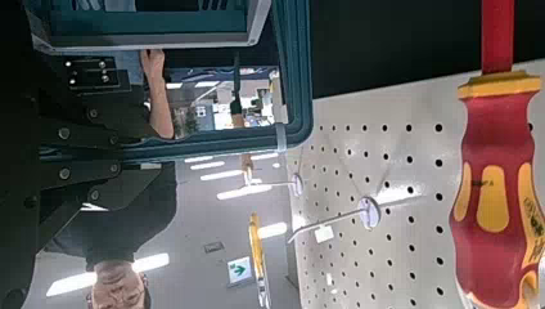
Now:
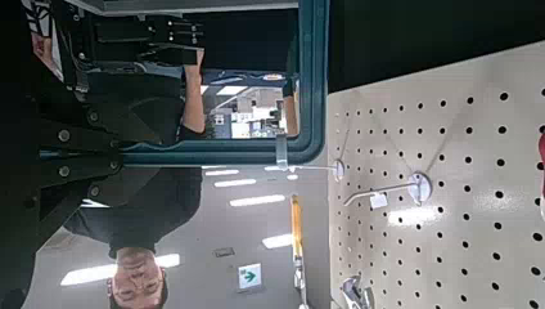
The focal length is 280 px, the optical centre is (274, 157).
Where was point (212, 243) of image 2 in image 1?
[201, 240]
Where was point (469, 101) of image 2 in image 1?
[408, 128]
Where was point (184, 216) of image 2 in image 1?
[163, 222]
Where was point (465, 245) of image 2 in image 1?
[412, 276]
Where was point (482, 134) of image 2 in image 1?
[421, 165]
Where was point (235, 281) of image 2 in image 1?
[226, 276]
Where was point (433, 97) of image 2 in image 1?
[377, 120]
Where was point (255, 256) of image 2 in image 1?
[244, 250]
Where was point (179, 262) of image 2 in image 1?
[168, 261]
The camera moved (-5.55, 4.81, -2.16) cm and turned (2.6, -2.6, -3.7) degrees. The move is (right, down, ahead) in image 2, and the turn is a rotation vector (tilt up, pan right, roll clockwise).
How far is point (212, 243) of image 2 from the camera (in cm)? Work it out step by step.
In image 1: (201, 240)
Lens distortion: small
Corrected for the turn = (201, 240) rotated by (-2.6, 2.6, 3.7) degrees = (208, 248)
Parallax in y = 248 - 243 = 5 px, too small to triangulate
Depth ~ 332.4 cm
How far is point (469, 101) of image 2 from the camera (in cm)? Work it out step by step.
In image 1: (408, 128)
Lens distortion: small
Corrected for the turn = (408, 128) rotated by (-2.6, 2.6, 3.7) degrees = (425, 150)
Parallax in y = 150 - 101 = 49 px
Pixels from centre = 150 - 157 = -7 px
Depth = (focal length * move down - pixels from centre * move ahead) / parallax = (280 * 4.81 - (-7) * (-2.16)) / 49 = (1346.8 - 15.12) / 49 = 1331.68 / 49 = 27.2 cm
